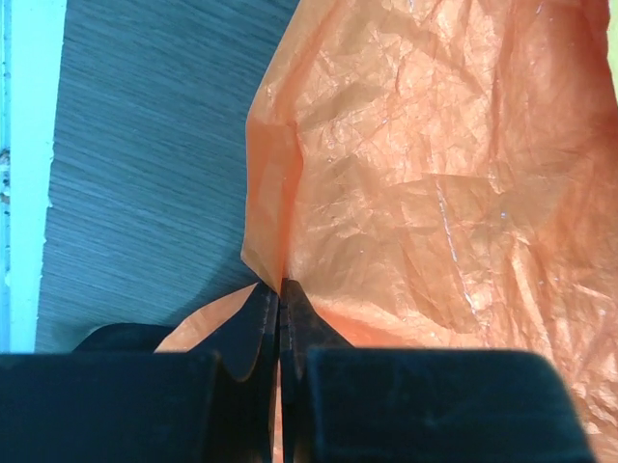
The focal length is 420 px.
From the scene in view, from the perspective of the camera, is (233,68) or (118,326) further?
(118,326)

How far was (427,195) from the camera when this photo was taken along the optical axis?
15.7 centimetres

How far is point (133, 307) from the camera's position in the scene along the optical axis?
200 millimetres

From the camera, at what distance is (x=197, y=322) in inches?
7.54

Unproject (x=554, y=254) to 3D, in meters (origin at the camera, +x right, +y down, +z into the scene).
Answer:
(0.098, 0.009, 0.171)

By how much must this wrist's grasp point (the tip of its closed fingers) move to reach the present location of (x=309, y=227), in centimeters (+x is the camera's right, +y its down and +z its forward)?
(1.2, -2.0, 0.6)

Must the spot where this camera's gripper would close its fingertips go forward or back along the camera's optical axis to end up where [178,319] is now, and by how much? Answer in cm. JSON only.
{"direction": "forward", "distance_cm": 5.6}

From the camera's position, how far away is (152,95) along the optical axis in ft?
0.471

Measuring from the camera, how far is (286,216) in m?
0.148

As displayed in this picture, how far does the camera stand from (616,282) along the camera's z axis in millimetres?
179

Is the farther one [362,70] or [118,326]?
[118,326]

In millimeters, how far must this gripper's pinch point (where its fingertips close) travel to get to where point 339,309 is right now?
33

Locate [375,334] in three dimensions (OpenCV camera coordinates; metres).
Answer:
(0.027, 0.043, 0.174)

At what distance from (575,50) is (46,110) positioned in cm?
18.6

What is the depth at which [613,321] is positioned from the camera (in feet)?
0.620

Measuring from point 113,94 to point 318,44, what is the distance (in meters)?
0.074

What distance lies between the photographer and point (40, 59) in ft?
0.472

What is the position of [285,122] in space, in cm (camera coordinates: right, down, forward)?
(-0.8, -3.7, 14.0)

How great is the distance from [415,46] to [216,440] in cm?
12.9

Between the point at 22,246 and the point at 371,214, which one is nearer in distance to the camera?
the point at 371,214

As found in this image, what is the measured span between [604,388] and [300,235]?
17.2 centimetres

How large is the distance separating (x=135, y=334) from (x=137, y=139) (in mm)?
104

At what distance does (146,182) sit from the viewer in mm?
163

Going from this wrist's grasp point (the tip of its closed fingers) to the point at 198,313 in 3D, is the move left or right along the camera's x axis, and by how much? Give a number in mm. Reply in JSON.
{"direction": "left", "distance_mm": 40}

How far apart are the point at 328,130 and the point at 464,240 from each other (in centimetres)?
7.0
